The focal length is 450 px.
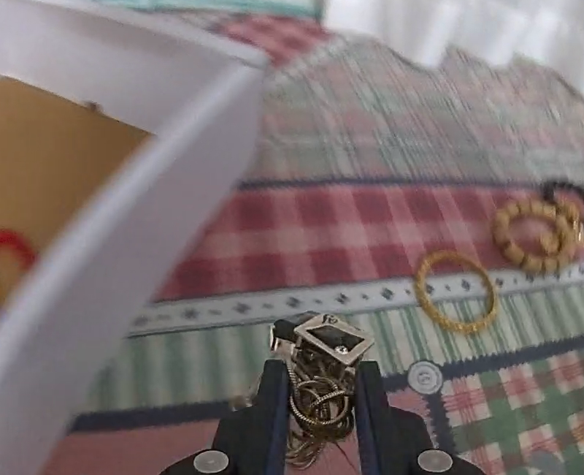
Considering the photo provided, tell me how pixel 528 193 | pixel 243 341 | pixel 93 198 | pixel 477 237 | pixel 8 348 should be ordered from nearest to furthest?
1. pixel 8 348
2. pixel 243 341
3. pixel 93 198
4. pixel 477 237
5. pixel 528 193

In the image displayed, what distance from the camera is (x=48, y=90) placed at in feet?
1.236

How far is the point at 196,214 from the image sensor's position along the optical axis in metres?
0.289

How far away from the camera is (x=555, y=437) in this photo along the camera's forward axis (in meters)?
0.254

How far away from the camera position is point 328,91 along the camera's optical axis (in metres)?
0.436

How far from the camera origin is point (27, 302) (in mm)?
160

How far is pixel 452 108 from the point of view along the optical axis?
1.507 ft

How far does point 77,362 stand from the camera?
20.8 cm

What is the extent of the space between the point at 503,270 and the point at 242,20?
0.403 metres

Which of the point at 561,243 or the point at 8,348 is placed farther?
the point at 561,243

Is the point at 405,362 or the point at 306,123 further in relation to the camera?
the point at 306,123

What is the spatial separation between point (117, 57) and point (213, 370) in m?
0.243

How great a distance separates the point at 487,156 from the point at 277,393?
391mm

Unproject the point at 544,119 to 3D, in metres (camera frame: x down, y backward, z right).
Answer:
(-0.153, -0.490, 0.314)

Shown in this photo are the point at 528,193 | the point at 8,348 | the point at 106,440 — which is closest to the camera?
the point at 8,348

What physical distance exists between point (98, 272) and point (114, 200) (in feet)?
0.111

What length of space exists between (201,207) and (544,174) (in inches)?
13.99

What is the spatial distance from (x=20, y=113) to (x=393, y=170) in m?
0.348

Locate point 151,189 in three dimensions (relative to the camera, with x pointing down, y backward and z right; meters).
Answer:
(-0.024, -0.213, -0.069)

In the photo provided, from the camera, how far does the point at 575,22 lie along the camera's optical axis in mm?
512

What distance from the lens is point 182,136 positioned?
227 mm

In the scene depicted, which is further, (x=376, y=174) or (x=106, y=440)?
(x=376, y=174)

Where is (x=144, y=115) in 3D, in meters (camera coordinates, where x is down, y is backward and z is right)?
(-0.100, -0.348, -0.121)
